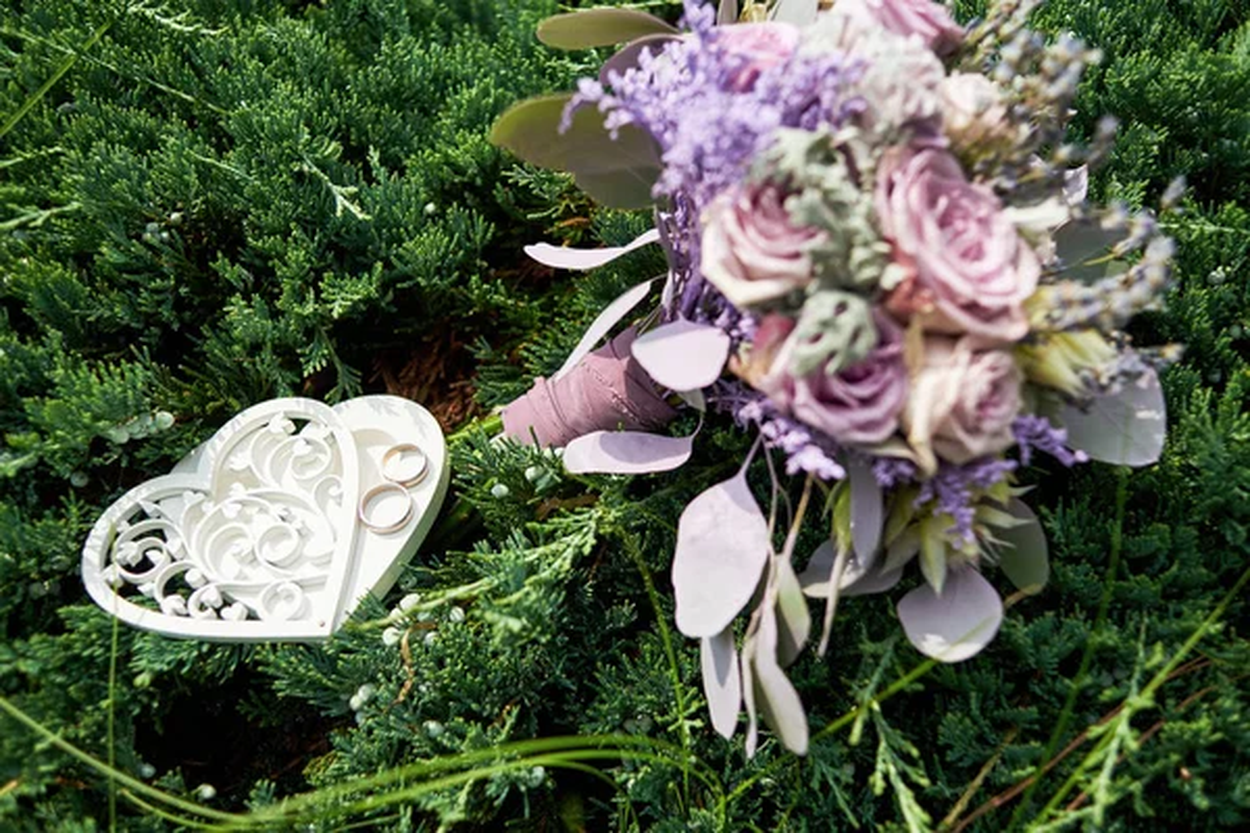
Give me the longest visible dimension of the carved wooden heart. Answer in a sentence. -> The true length of the carved wooden heart, not its pixel size, is 14.2 centimetres.
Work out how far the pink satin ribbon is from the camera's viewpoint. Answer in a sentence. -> In camera coordinates, the pink satin ribbon has a depth of 52.8 centimetres.
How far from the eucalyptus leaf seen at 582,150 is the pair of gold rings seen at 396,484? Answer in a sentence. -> Measured in 3D, the distance from the pair of gold rings seen at 396,484 to the eucalyptus leaf seen at 582,150 is 15.1 centimetres.
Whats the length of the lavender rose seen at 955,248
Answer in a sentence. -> The longest visible dimension of the lavender rose seen at 955,248 is 6.1 centimetres.
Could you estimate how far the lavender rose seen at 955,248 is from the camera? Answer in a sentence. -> The lavender rose seen at 955,248 appears at a camera distance of 40.1 centimetres.
